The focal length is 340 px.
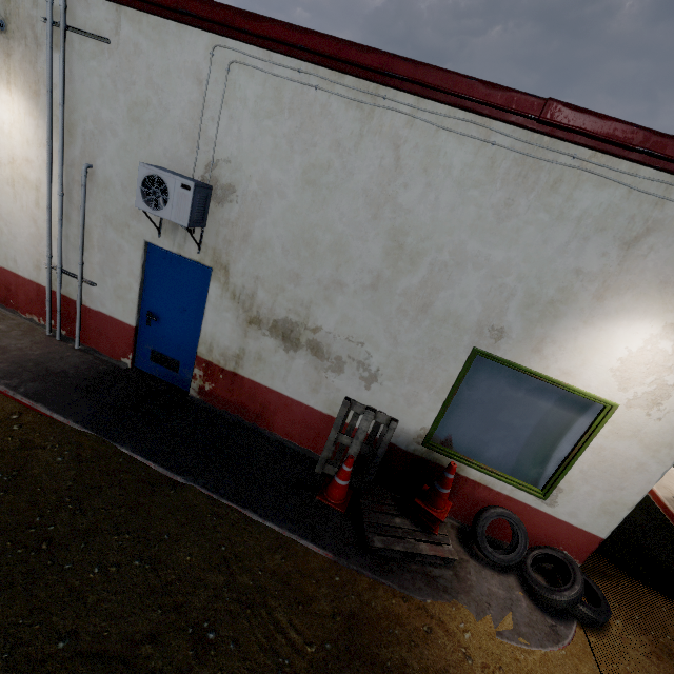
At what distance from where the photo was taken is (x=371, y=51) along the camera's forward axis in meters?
3.43

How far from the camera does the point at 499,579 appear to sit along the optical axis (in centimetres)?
429

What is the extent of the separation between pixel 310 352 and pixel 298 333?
0.31 meters

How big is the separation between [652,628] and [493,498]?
2.53 m

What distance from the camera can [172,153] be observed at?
4.37m

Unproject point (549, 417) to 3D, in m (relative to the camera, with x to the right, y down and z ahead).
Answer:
(2.64, 1.00, 4.20)

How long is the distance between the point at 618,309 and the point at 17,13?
26.8 feet

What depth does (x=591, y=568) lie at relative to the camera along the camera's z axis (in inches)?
198

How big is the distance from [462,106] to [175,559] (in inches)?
210

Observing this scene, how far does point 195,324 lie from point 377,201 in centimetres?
323

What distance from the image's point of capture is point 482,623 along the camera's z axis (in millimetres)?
3715

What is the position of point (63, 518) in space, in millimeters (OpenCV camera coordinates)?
(-2713, 1804, 3346)

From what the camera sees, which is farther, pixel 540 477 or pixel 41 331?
pixel 41 331

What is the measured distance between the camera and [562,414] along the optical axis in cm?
415

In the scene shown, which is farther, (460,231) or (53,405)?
(53,405)

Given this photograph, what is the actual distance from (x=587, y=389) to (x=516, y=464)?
1.34 m

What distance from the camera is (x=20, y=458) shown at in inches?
147

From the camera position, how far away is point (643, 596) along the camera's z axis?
4.87 metres

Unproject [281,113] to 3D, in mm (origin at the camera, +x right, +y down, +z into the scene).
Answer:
(-639, -2586, 3895)

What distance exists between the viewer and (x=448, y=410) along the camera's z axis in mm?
4512

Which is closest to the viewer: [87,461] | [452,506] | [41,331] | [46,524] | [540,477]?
[46,524]

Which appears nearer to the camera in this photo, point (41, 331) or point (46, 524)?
point (46, 524)

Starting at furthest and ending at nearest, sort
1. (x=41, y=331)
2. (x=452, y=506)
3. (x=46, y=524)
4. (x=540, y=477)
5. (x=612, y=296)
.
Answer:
(x=41, y=331) → (x=452, y=506) → (x=540, y=477) → (x=612, y=296) → (x=46, y=524)
